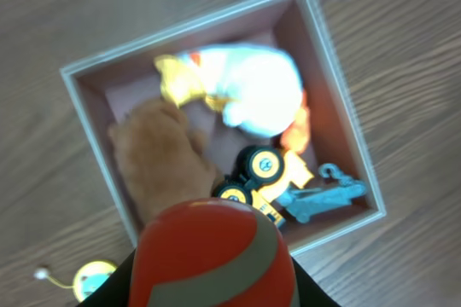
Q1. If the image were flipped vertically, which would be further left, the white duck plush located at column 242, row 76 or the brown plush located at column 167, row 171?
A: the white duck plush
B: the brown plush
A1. B

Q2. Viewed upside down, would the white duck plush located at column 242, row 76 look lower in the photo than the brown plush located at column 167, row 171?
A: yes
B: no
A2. A

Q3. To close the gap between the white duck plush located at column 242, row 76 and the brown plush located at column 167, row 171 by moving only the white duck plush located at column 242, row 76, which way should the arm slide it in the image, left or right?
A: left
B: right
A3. A

